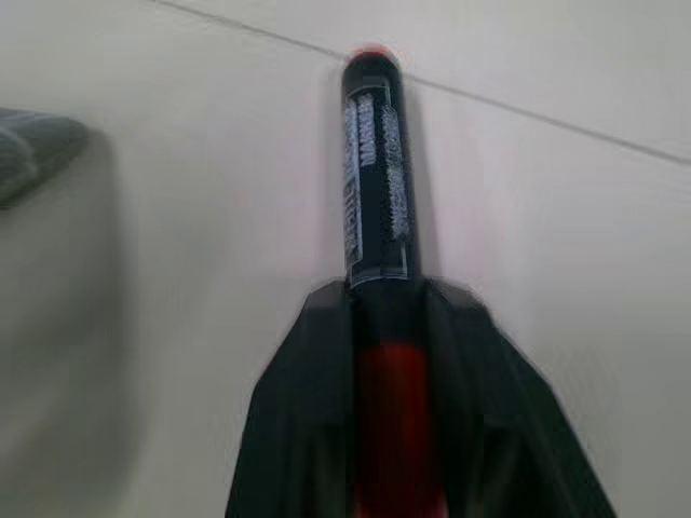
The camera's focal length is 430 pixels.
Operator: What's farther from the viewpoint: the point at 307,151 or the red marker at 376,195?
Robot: Of the point at 307,151 and the red marker at 376,195, the one farther from the camera is the point at 307,151.
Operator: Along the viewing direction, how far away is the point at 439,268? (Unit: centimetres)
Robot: The estimated depth of the point at 439,268 from the camera is 11.4 cm.
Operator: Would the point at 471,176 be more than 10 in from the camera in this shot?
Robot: Nope.
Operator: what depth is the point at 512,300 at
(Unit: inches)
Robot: Relative to the camera, the point at 512,300 sits at a depth of 4.3 in.
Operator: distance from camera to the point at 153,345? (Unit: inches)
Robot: The camera sees the point at 153,345 at a depth of 4.1 in.
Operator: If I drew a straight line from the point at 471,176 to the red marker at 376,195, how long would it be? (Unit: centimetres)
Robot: Going straight from the point at 471,176 to the red marker at 376,195 covers 4.4 cm.
